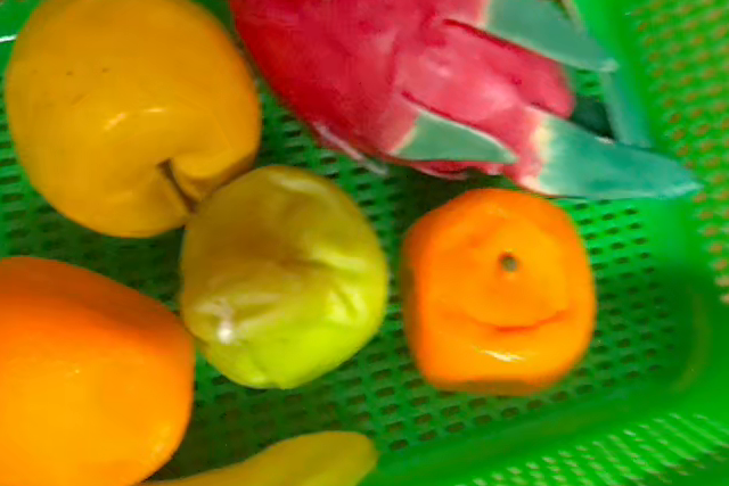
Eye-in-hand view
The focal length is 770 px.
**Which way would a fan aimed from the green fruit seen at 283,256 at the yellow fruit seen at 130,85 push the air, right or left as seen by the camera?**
left

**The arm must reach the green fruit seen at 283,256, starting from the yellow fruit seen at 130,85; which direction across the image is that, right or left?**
right

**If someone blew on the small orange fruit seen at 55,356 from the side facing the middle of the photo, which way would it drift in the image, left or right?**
left

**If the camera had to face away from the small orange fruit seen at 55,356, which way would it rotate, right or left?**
right

